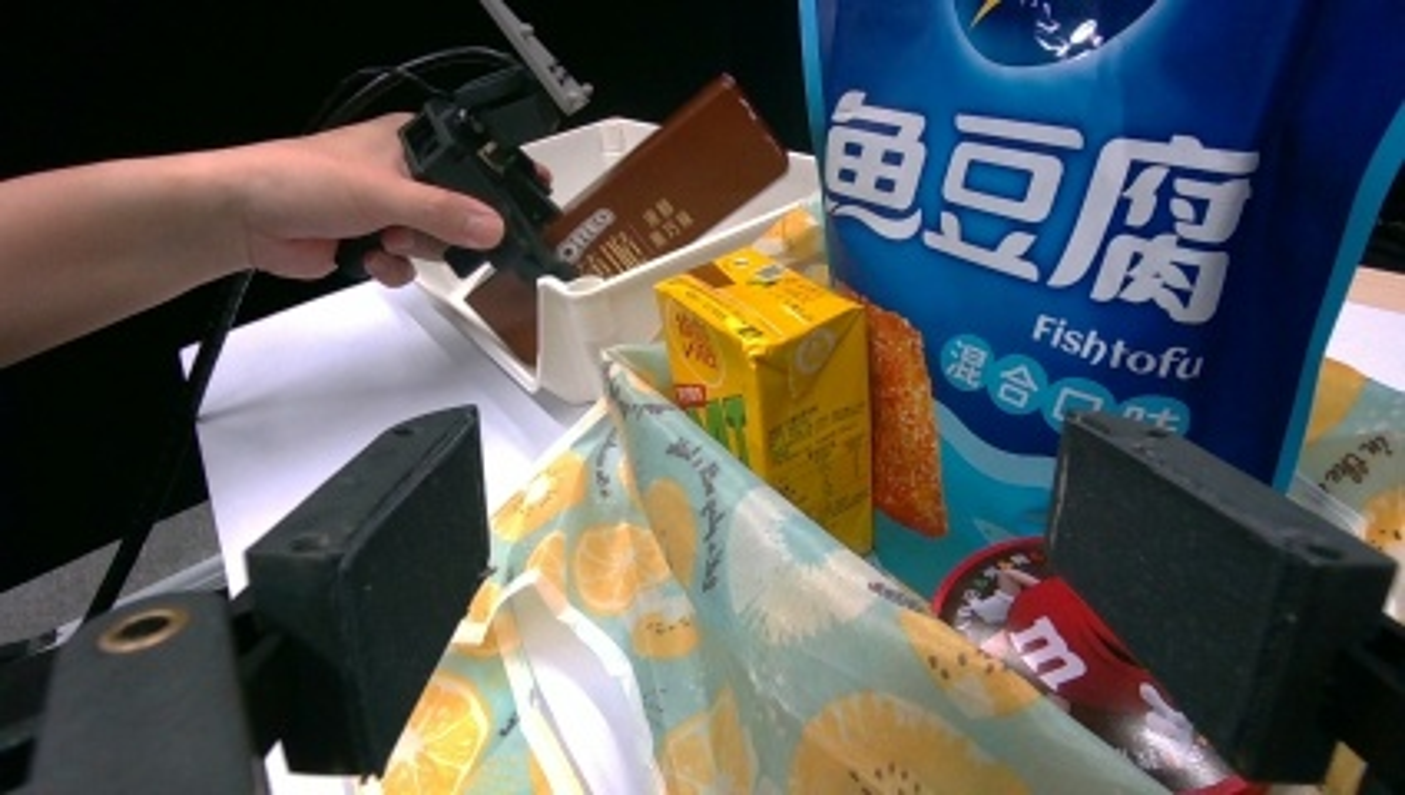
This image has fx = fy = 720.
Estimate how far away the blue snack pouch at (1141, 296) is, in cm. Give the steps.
Physical size ~ 11.1 cm
Endpoints: (859, 296), (1343, 296)
Size in the image = 1343 - 859 = 484 px
Distance from the camera = focal length * physical size / size in the image = 720 * 11.1 / 484 = 16.5 cm
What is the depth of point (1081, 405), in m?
0.165
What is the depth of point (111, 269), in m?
0.328
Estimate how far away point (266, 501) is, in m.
0.358
